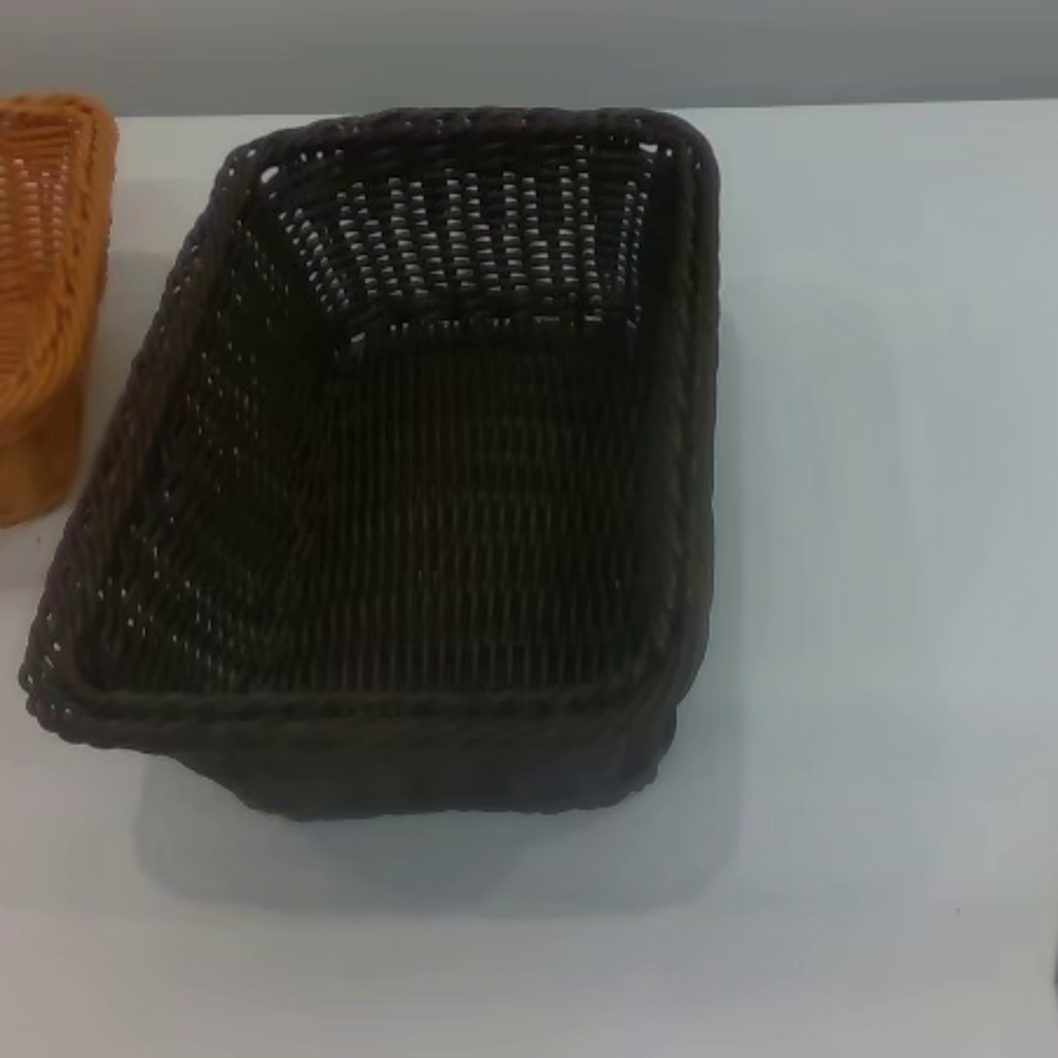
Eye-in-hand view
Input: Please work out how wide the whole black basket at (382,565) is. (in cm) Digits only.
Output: 18.7
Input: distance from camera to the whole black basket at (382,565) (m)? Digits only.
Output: 0.519
